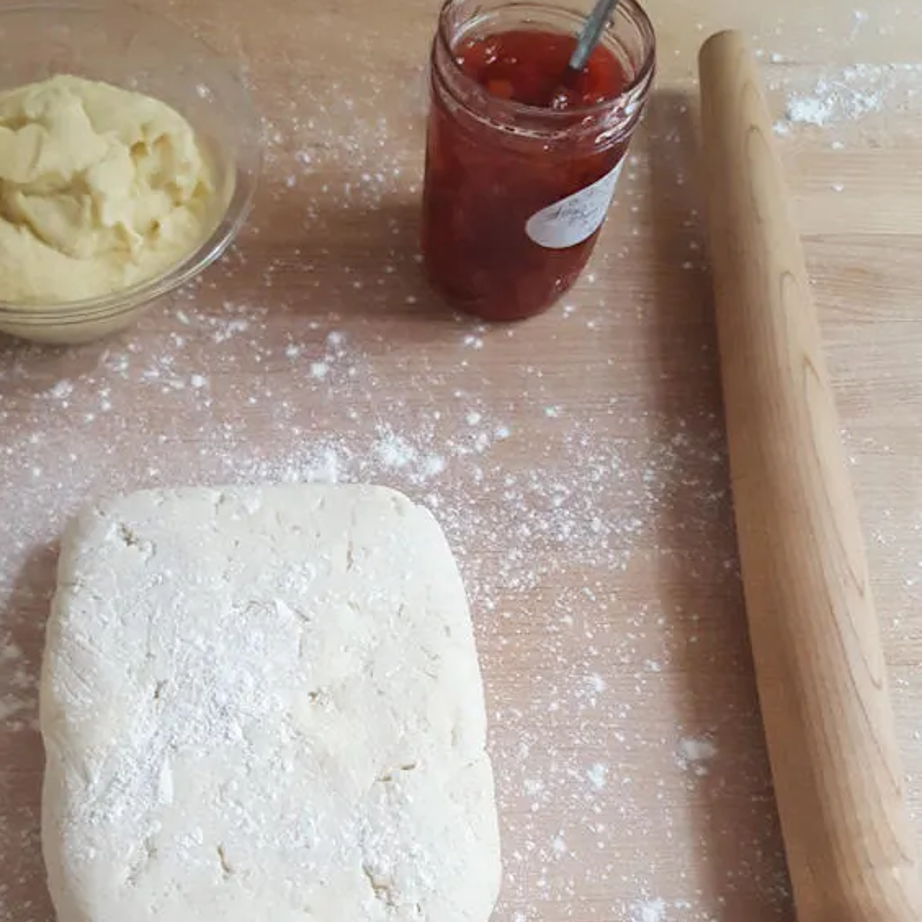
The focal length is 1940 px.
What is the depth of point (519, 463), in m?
0.660
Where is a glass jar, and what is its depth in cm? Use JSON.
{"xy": [527, 134], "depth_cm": 60.0}
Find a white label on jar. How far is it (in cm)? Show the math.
Pixel: (574, 214)
Opposite edges: (535, 241), (623, 164)
Size in pixels = sqrt((623 - 535)**2 + (241 - 164)**2) = 117 px
Actual size ~ 3.8 cm
Distance from the camera = focal length * actual size / size in pixels = 1940 * 3.8 / 117 = 63.0 cm
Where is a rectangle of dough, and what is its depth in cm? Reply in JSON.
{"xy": [267, 751], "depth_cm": 58.1}
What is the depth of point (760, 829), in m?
0.612
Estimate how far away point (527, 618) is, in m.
0.636
